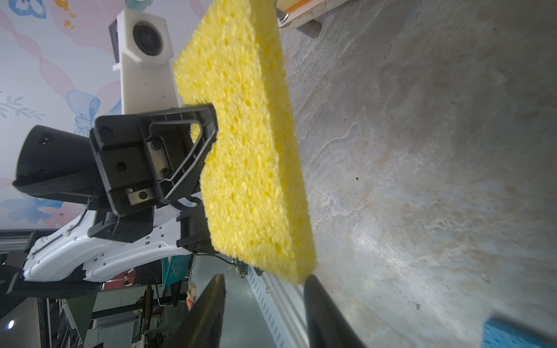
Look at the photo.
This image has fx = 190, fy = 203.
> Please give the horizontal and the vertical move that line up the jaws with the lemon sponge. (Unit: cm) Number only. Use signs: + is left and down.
[1.5, -8.6]
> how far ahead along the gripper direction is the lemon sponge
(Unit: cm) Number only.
4.3
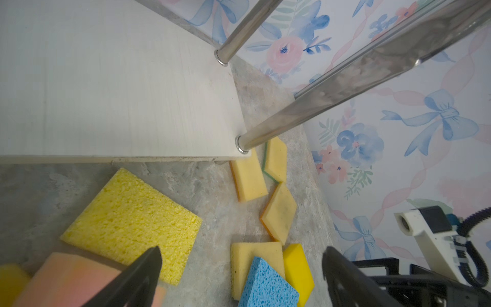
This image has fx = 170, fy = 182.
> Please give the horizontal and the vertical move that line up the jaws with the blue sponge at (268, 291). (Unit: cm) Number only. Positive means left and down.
[-4.3, 19.7]
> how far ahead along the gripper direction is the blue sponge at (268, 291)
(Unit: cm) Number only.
8.5
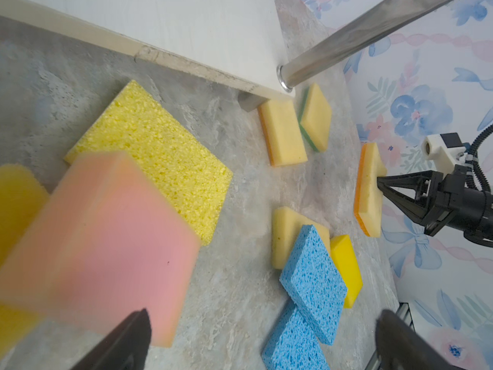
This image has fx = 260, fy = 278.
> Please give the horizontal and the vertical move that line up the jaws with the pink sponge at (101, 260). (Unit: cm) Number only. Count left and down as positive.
[7.3, -0.2]
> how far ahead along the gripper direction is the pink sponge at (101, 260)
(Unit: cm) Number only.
2.9
